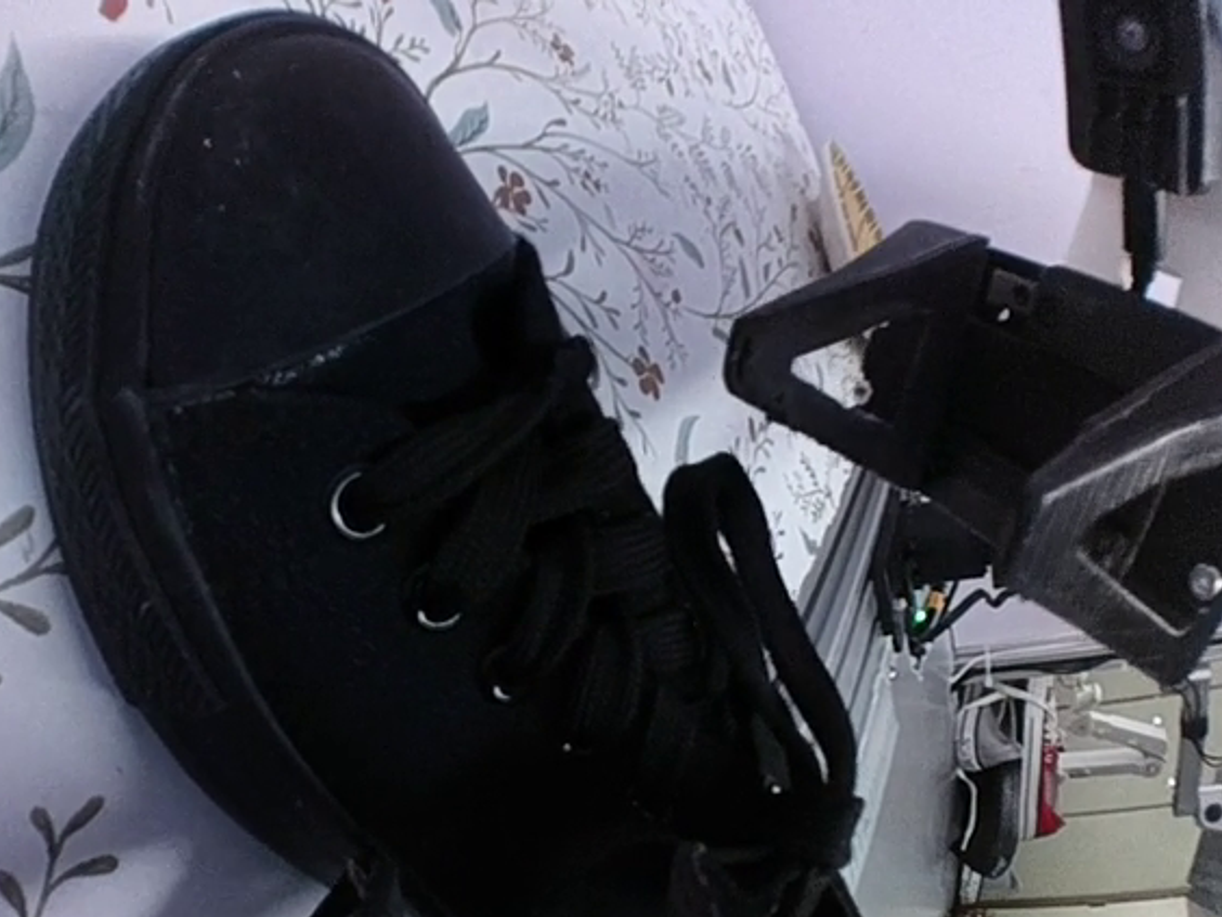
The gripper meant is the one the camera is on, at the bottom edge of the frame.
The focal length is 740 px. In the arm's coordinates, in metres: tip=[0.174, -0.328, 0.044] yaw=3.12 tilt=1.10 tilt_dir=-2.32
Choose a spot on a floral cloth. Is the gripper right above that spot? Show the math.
Floral cloth: pixel (46, 887)
Where the gripper would land: (493, 877)
Error right in the picture ≈ -0.054 m
Error up in the picture ≈ -0.004 m
Picture right, in the arm's axes = (cos(yaw), sin(yaw)) = (cos(3.12), sin(3.12)) = (-1.000, 0.022)
Picture up, in the arm's axes = (-sin(yaw), cos(yaw)) = (-0.022, -1.000)
Move = error right · picture right + error up · picture up = -0.054 · (-1.000, 0.022) + (-0.004) · (-0.022, -1.000) = (0.054, 0.003) m
Goal = tip + move = (0.174, -0.328) + (0.054, 0.003) = (0.228, -0.325) m
Length of the move = √(0.054² + 0.003²) = 0.054 m
Lined up (within 0.02 m)? 0.054 ≥ 0.02, so no
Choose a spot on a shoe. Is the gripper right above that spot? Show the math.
Shoe: pixel (382, 579)
Where the gripper would land: (493, 877)
Error right in the picture ≈ -0.025 m
Error up in the picture ≈ 0.040 m
Picture right, in the arm's axes = (cos(yaw), sin(yaw)) = (cos(3.12), sin(3.12)) = (-1.000, 0.022)
Picture up, in the arm's axes = (-sin(yaw), cos(yaw)) = (-0.022, -1.000)
Move = error right · picture right + error up · picture up = -0.025 · (-1.000, 0.022) + 0.040 · (-0.022, -1.000) = (0.024, -0.041) m
Goal = tip + move = (0.174, -0.328) + (0.024, -0.041) = (0.198, -0.369) m
Length of the move = √(0.024² + (-0.041)²) = 0.048 m
Lined up (within 0.02 m)? 0.048 ≥ 0.02, so no
